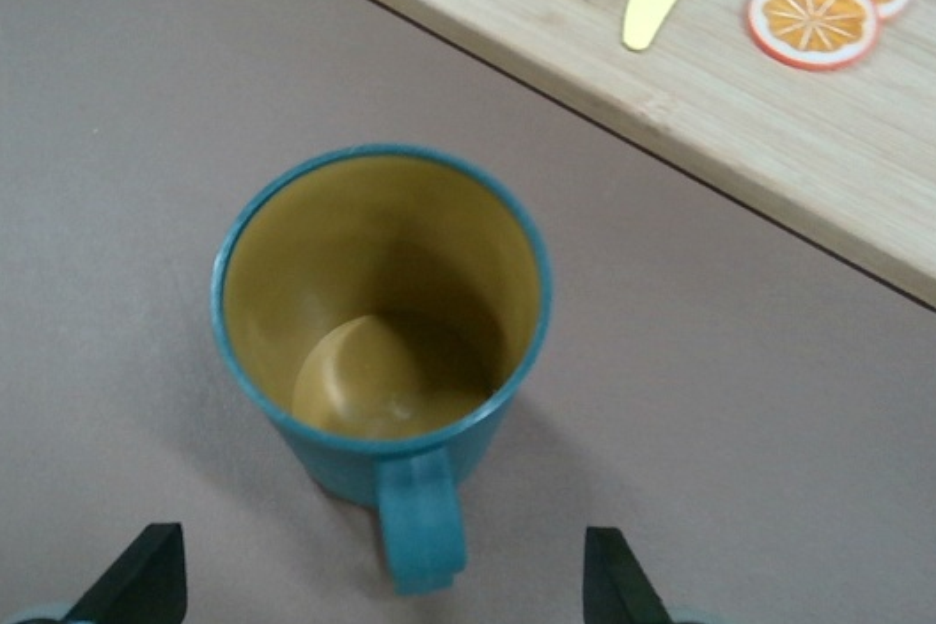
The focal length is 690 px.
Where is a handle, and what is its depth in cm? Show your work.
Pixel: (419, 511)
Edges: (381, 530), (459, 515)
Apparent size = sqrt((459 - 381)^2 + (530 - 515)^2) = 79 px
Physical size: about 1.8 cm
Distance = focal length * physical size / apparent size = 690 * 1.8 / 79 = 15.7 cm
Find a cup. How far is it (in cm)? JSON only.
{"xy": [380, 298], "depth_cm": 25.4}
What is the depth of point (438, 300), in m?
0.249
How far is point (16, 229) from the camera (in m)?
0.284
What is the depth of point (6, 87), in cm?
31.9
